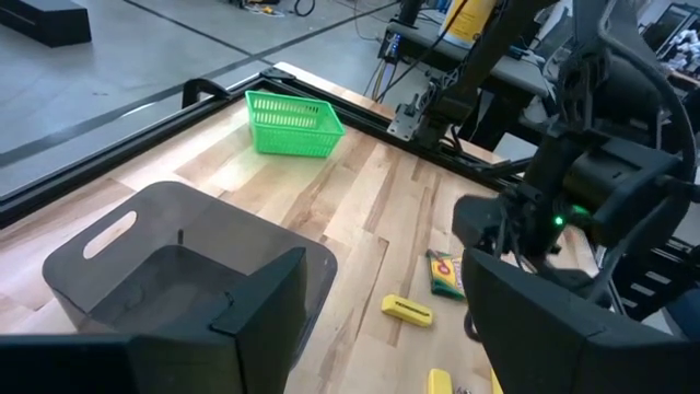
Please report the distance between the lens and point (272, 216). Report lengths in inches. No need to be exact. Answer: 19
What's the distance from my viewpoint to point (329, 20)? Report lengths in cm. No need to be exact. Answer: 437
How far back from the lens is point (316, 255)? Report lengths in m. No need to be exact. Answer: 0.34
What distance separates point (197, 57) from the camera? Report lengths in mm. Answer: 2747
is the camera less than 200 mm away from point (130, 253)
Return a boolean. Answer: False
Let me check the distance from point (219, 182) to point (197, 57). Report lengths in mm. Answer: 2710
